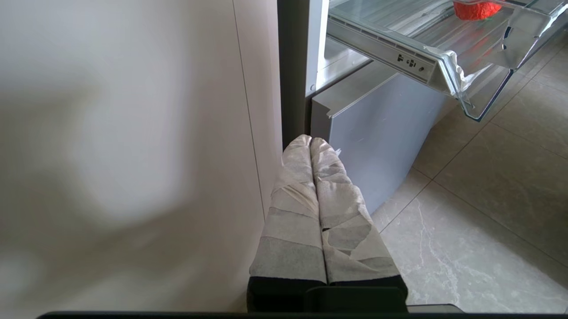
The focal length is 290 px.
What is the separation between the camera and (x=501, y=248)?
112.7cm

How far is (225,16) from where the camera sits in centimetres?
32.4

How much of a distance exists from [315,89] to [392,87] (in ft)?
0.56

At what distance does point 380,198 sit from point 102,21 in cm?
105.3

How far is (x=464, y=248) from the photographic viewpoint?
3.715ft

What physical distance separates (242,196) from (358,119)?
0.27 metres

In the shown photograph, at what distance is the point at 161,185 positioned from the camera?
0.41 metres

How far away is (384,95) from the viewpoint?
554mm

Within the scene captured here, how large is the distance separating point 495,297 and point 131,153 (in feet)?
4.11

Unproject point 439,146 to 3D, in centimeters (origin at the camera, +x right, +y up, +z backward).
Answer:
(78.2, 8.1, -145.4)

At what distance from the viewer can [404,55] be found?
0.40m

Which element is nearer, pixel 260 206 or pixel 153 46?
pixel 153 46

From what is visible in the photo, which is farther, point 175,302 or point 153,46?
point 175,302

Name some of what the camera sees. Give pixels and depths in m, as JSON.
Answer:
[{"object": "pale cabinet panel", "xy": [132, 132], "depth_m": 0.330}]

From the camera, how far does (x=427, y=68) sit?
0.38 m

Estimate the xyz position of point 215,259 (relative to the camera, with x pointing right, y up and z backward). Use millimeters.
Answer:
(-157, -223, -661)

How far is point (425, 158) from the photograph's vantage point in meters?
1.41

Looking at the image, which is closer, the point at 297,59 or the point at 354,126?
the point at 297,59
